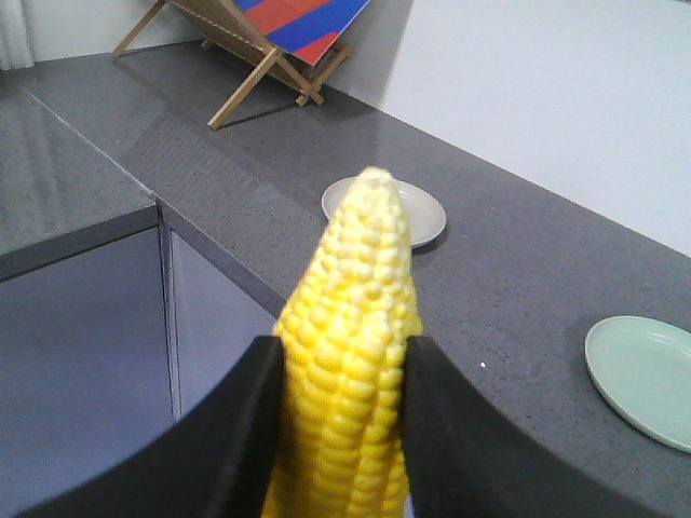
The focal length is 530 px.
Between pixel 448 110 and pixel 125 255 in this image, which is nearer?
pixel 125 255

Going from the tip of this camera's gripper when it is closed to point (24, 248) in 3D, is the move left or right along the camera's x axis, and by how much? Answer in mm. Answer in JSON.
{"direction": "left", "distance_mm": 441}

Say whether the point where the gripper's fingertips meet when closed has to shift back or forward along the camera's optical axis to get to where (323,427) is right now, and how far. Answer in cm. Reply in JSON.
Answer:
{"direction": "back", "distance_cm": 4.0}

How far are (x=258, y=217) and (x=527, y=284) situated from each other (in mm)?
425

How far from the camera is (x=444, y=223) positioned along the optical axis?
0.868 m

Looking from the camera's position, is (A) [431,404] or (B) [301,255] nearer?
(A) [431,404]

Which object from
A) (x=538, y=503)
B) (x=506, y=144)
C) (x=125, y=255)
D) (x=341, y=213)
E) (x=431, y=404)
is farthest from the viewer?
(x=506, y=144)

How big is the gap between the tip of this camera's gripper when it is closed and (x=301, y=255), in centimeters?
67.0

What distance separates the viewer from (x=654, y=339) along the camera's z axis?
0.719 metres

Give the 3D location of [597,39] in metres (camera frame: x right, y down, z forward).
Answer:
(0.421, -0.341, 0.902)

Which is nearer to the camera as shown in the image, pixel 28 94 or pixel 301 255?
pixel 301 255

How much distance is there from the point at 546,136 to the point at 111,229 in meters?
0.790

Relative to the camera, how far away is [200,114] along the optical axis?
3.689 ft

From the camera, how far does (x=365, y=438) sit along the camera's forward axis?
8.0 cm

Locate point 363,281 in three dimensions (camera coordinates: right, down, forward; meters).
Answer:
(0.004, 0.008, 0.106)

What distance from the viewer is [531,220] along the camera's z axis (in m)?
0.946

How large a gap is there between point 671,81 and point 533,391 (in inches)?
21.90

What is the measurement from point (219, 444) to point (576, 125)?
3.385 ft

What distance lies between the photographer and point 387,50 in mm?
1216

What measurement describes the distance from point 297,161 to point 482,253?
0.389m

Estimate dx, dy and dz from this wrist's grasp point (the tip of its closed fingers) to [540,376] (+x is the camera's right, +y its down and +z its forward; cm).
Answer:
(23.8, 13.3, 53.9)

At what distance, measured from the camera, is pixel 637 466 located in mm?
568

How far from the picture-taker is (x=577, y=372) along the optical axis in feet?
2.199

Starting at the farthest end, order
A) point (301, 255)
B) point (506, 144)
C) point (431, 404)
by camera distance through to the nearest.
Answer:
point (506, 144), point (301, 255), point (431, 404)

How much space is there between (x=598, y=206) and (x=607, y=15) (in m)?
0.330

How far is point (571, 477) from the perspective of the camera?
0.069m

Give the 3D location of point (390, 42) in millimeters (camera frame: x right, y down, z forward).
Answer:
(101, -450, 1202)
